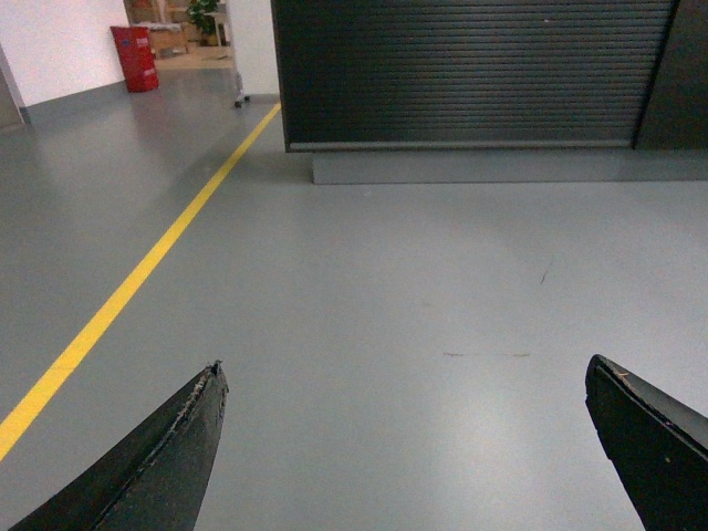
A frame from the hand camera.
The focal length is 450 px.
Prompt: delta depth the checkout near (466,71) vs the surface at (625,417)? Report lengths in m. Tell me briefly.
Response: That's about 1.49m.

Prompt: Does the surface at (638,34) or the surface at (195,402) sit farther from the camera? Tell me briefly.
Response: the surface at (638,34)

Prompt: i need the depth for the surface at (618,63)
Report lengths in m. Tell me briefly.
Response: 1.56m or so.

